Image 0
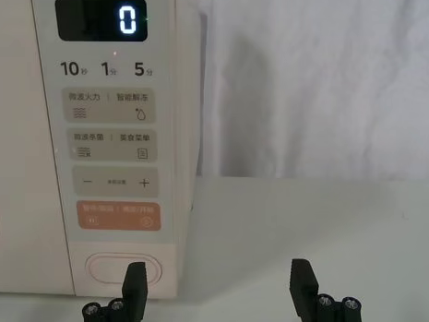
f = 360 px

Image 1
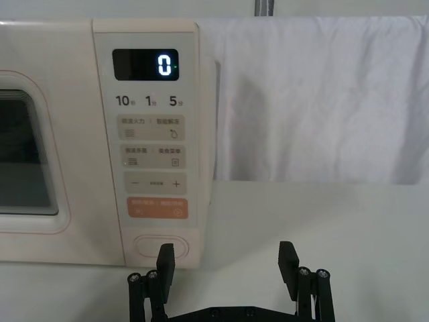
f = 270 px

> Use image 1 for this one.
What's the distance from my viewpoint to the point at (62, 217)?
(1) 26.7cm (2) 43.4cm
1
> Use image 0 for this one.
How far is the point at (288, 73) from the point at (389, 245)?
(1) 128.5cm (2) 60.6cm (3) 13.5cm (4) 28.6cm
4
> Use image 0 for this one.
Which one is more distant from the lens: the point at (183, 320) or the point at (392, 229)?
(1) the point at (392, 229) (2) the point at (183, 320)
1
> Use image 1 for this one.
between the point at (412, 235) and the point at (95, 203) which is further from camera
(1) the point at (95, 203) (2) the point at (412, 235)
2
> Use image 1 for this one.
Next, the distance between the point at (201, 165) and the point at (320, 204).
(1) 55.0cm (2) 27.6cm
2
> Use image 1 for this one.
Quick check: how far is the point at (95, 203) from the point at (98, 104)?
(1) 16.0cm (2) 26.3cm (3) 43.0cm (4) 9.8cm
4
